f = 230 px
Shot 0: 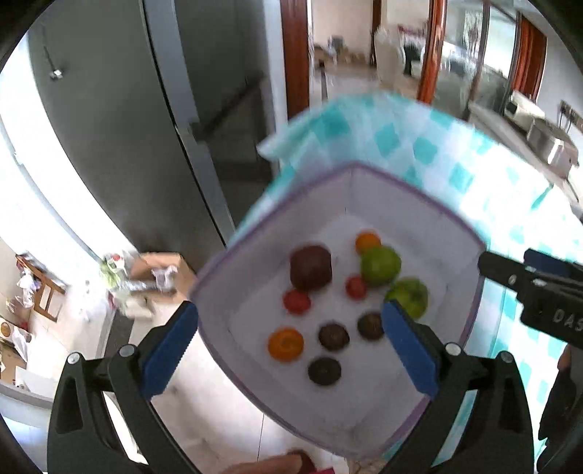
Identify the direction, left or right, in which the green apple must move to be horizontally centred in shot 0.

Left.

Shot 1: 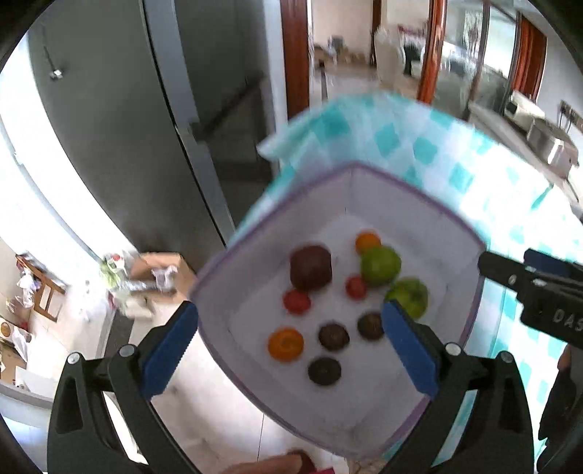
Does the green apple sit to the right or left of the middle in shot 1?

Right.

